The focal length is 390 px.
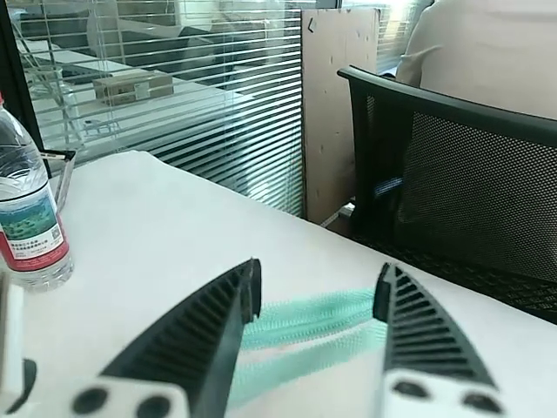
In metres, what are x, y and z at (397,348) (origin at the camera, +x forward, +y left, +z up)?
(0.091, -0.026, -0.032)

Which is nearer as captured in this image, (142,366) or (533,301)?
(142,366)

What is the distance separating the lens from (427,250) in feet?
2.27

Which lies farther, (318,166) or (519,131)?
(318,166)

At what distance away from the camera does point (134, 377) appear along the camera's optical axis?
82 mm

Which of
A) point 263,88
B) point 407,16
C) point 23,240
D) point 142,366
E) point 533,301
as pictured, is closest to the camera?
point 142,366

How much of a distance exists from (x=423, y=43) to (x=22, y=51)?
0.68 meters

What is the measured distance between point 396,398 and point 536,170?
0.54 metres

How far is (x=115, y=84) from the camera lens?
0.74 metres

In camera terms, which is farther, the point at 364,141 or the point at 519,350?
the point at 364,141

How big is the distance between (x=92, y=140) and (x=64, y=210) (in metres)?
0.21

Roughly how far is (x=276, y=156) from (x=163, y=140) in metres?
0.39

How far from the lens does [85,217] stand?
1.874ft

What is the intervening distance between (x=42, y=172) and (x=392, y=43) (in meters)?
1.44

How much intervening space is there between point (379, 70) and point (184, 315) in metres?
1.55

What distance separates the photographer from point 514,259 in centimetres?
59.2

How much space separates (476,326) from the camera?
43.1cm

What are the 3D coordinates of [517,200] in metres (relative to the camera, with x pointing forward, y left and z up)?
(0.548, -0.321, 0.012)

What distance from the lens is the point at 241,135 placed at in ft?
3.39

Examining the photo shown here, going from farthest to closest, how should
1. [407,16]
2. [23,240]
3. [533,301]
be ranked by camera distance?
[407,16] → [533,301] → [23,240]

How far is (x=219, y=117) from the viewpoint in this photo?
0.96 m

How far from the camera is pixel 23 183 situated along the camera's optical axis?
1.246 ft

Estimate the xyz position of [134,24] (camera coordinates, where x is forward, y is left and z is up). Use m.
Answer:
(0.724, 0.280, 0.339)
